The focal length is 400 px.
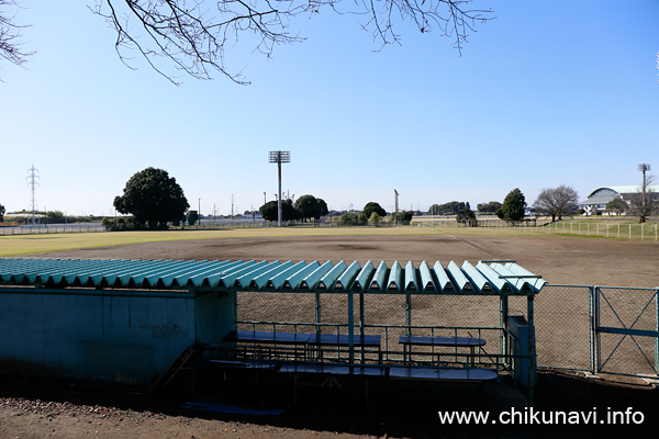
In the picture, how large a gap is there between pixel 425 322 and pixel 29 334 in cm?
1075

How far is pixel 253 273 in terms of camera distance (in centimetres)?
891

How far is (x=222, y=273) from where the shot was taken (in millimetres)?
8688

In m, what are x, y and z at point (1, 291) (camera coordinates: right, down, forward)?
(-7.61, 1.67, 9.29)

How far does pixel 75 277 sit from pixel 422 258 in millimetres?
23950

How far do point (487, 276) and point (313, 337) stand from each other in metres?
4.22

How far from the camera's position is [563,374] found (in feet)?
29.0

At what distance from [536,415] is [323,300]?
1031cm

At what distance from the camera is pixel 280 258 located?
29516 mm

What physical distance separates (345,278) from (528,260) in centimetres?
2322

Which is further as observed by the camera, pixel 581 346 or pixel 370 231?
pixel 370 231

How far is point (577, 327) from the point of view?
12.2 m

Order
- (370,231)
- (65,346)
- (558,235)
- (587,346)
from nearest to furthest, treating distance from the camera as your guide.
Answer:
(65,346) → (587,346) → (558,235) → (370,231)

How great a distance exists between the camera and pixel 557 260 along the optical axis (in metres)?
27.0

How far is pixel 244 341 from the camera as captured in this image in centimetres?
948

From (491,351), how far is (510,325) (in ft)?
5.81

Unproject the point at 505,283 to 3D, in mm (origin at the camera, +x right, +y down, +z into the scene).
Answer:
(3359, 1224, 7629)

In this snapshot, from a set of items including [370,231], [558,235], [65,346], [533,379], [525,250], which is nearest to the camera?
[533,379]

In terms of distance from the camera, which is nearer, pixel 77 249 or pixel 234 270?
pixel 234 270

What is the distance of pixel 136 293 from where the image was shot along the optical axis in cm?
877

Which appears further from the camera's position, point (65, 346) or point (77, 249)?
point (77, 249)

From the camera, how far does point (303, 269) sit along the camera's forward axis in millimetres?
9586

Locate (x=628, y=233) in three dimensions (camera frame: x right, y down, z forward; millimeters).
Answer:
(34764, 1595, 46500)
